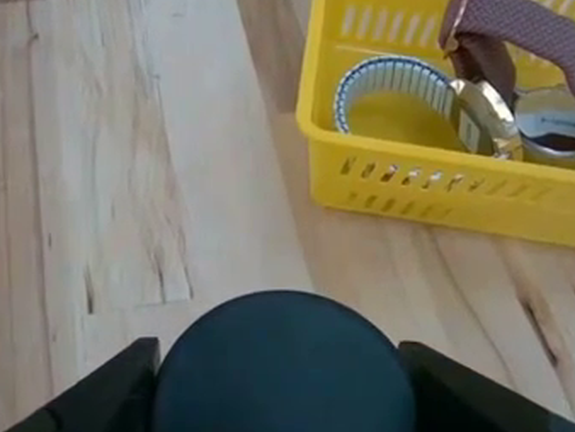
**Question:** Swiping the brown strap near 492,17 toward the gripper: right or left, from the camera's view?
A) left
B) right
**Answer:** A) left

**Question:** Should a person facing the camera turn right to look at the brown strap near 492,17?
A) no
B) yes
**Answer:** A) no

